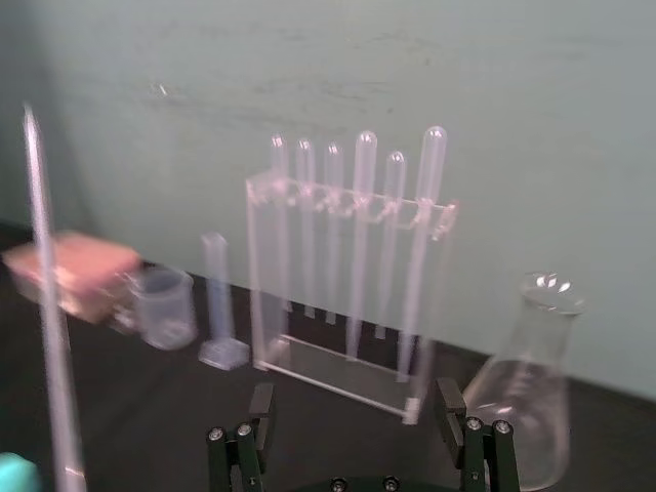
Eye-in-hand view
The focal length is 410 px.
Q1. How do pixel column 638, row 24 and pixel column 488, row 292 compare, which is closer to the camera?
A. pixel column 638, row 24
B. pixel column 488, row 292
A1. A

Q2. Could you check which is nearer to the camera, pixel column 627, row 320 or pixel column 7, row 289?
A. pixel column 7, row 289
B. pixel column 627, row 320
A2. A

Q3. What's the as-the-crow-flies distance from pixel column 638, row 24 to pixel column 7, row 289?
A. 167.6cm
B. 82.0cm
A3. B

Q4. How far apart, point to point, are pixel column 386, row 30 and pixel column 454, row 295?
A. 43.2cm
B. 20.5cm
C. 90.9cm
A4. A

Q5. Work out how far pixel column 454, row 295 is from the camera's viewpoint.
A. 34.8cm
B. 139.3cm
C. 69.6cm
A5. C

